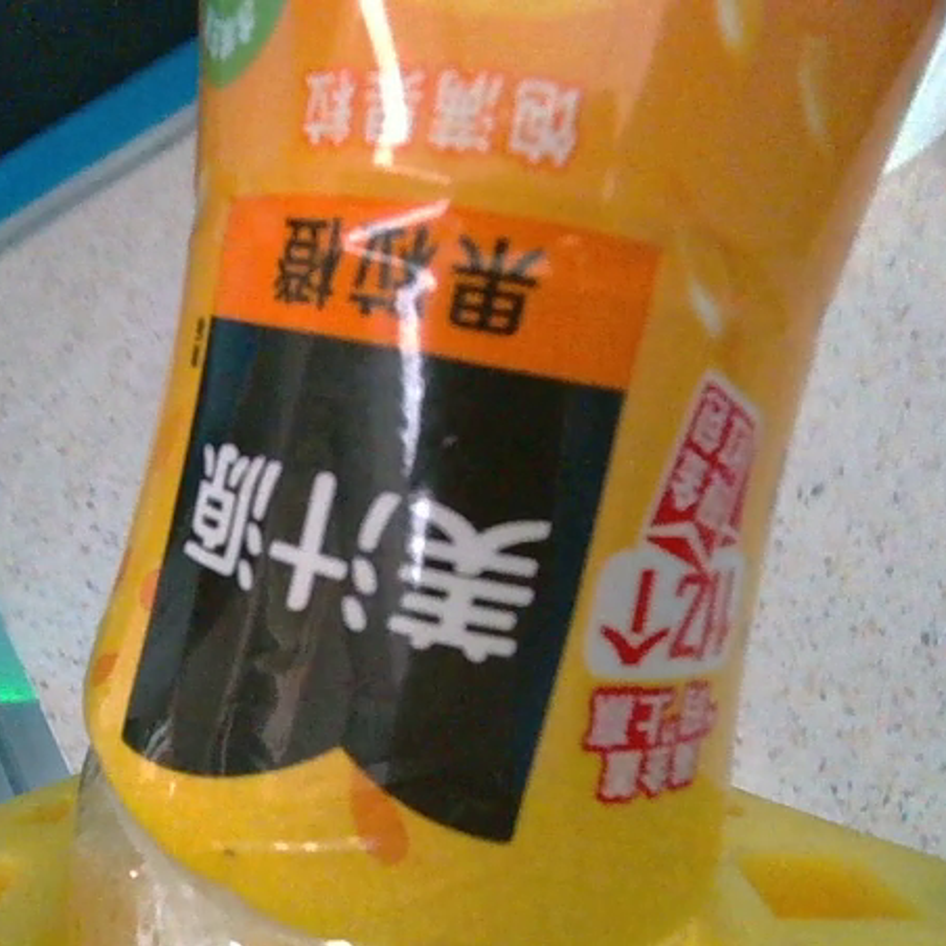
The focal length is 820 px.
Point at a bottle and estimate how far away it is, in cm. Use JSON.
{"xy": [517, 250], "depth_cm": 5.4}
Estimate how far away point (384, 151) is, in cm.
5.7
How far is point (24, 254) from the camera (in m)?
0.47
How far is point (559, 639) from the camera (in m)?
0.06
